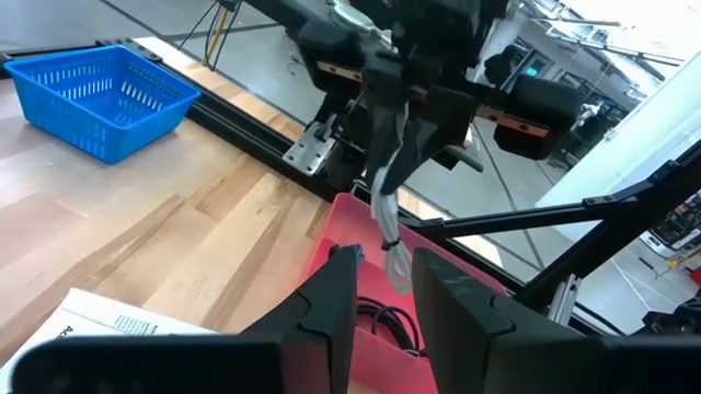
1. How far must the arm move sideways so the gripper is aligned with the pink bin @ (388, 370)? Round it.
right 0.02 m
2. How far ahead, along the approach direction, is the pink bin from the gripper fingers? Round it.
about 0.15 m
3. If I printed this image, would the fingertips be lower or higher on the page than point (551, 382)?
higher
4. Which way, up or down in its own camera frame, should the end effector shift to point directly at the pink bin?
down
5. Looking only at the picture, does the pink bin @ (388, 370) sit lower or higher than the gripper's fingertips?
lower
